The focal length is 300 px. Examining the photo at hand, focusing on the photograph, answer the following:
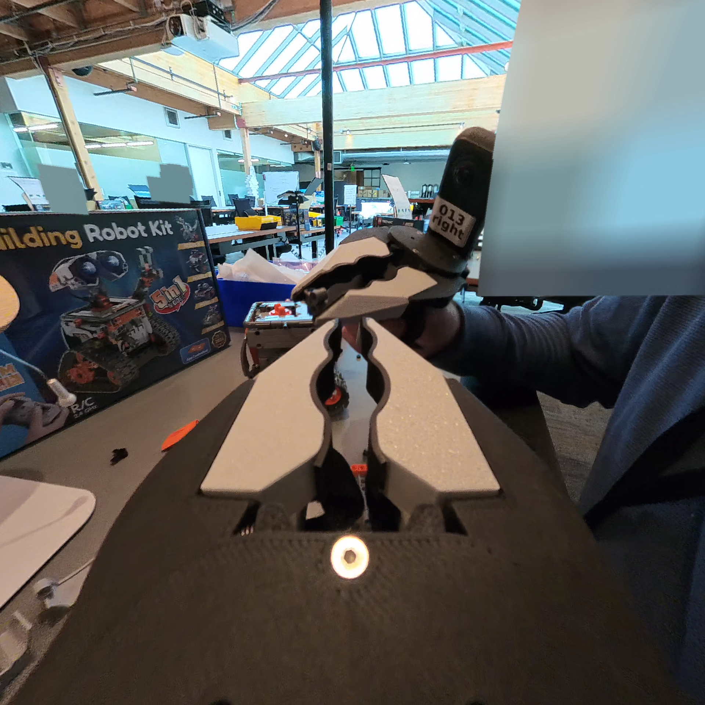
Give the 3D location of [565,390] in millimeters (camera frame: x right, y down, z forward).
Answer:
(242, 43, 335)

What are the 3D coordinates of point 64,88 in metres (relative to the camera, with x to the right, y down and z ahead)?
(-4.510, -4.125, 4.625)

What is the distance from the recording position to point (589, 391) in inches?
12.90

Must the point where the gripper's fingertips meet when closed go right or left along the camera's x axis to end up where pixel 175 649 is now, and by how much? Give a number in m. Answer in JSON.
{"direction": "left", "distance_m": 0.024}

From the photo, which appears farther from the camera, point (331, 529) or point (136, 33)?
point (136, 33)

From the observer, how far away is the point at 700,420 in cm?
18.3

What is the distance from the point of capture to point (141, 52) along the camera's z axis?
3941mm

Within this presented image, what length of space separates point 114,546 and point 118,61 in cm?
762.9

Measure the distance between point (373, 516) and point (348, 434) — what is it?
0.104 meters

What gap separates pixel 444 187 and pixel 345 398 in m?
0.248

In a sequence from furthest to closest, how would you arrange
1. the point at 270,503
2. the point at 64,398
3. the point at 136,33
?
the point at 136,33
the point at 64,398
the point at 270,503

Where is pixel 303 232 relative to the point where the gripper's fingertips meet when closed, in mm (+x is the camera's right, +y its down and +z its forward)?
(-534, -1289, 3067)

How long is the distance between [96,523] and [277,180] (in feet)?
13.931

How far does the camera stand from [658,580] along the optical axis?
0.563ft

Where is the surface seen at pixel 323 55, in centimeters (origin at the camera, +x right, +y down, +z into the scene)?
(-12.4, -126.4, 126.1)

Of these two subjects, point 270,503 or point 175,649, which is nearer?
point 175,649

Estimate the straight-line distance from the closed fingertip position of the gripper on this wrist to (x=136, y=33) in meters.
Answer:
6.202

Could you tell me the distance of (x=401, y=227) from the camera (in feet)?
0.858

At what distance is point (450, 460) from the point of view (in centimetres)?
6.9

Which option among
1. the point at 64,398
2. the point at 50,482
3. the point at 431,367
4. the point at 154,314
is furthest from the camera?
the point at 154,314

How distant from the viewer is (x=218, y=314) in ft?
1.665

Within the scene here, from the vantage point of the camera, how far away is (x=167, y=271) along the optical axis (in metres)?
0.417

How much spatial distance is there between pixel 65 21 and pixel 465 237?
679.0 centimetres

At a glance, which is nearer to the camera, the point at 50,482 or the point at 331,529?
the point at 331,529

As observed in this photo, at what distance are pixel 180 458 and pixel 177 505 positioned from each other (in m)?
0.012

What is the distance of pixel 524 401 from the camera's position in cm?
36.1

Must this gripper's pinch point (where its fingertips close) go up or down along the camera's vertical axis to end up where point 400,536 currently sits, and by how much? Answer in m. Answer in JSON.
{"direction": "down", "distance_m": 0.048}
